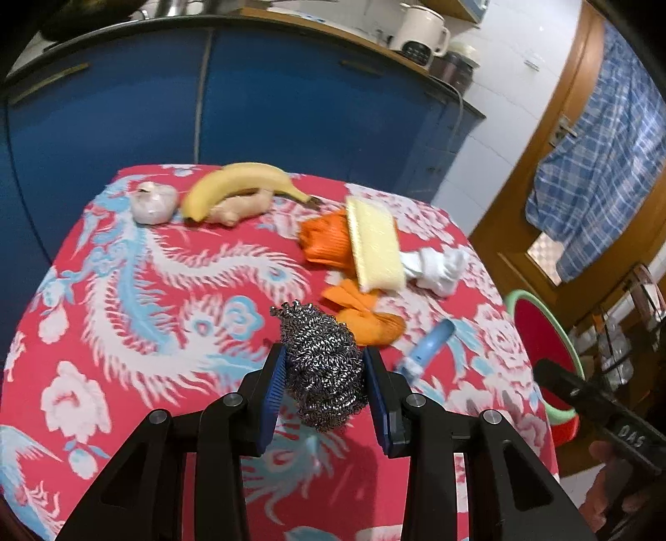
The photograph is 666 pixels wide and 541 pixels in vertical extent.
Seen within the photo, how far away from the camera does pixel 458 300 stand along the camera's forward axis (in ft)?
0.90

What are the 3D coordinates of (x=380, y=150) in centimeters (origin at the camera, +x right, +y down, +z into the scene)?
(17.3, -43.8, 74.9)

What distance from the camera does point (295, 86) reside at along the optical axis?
419 millimetres

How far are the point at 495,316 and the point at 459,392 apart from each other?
0.460ft

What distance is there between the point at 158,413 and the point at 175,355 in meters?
0.10

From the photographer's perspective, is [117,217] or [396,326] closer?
[396,326]

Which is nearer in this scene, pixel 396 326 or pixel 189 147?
pixel 396 326

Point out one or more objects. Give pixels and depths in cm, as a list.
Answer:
- red floral tablecloth [125,291]: 16.7 cm
- banana [237,183]: 26.8 cm
- yellow sponge [375,246]: 21.8 cm
- orange cloth [325,241]: 22.7 cm
- white rag [437,266]: 23.7 cm
- blue handle [429,346]: 20.4 cm

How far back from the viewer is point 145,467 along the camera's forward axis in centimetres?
4.1

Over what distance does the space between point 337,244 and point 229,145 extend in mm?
395

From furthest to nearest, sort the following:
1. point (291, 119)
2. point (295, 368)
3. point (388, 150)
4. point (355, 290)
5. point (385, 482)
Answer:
point (388, 150) > point (291, 119) > point (355, 290) > point (385, 482) > point (295, 368)

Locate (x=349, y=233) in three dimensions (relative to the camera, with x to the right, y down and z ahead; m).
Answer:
(0.020, -0.046, 0.229)

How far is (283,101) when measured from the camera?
0.43 m

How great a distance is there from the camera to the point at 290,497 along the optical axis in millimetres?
115

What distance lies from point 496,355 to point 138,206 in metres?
0.41

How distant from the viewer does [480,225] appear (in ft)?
3.83

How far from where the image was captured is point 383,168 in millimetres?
836

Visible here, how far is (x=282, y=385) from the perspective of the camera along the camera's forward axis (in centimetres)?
10.6
